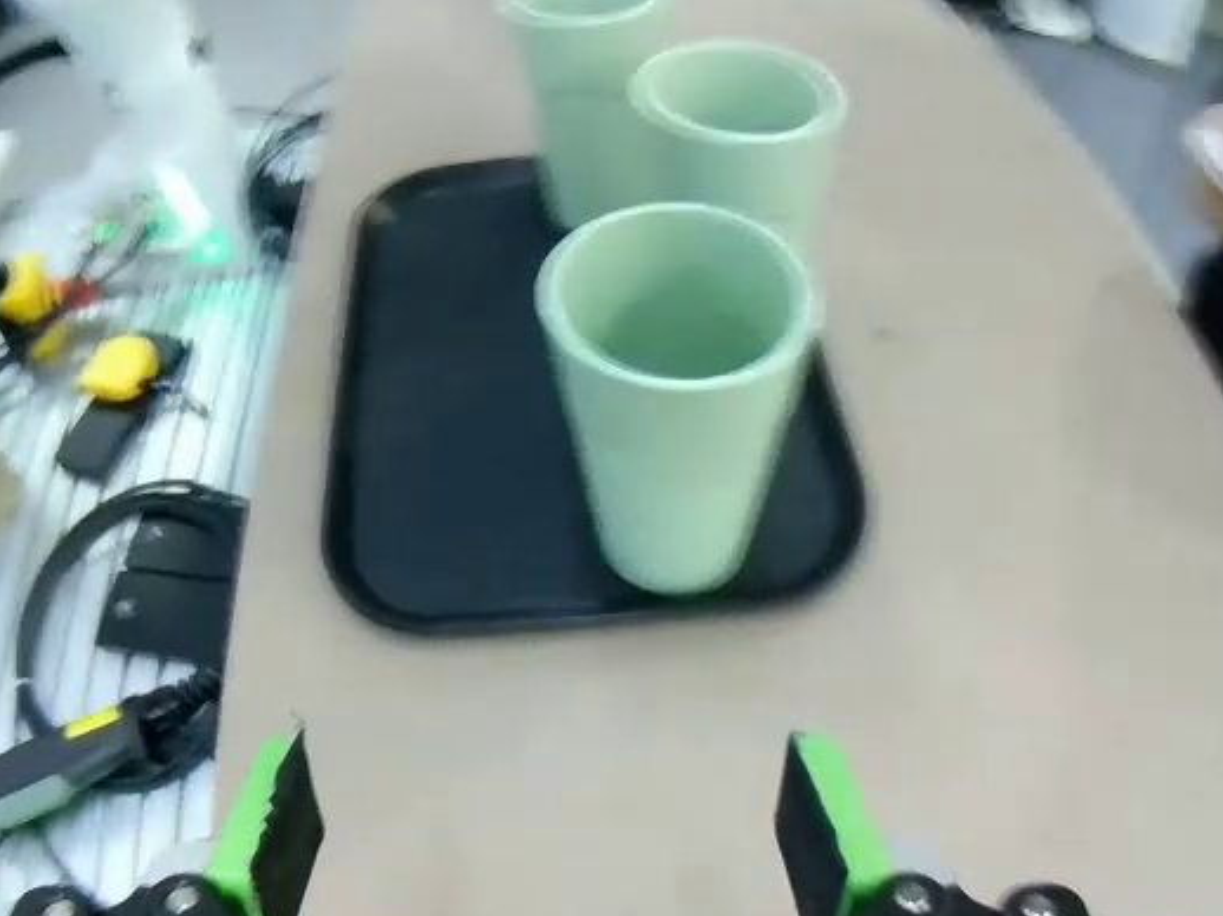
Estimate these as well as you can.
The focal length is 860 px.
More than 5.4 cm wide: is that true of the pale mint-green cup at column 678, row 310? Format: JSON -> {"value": true}
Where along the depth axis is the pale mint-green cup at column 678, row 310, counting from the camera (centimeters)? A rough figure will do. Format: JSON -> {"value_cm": 32}
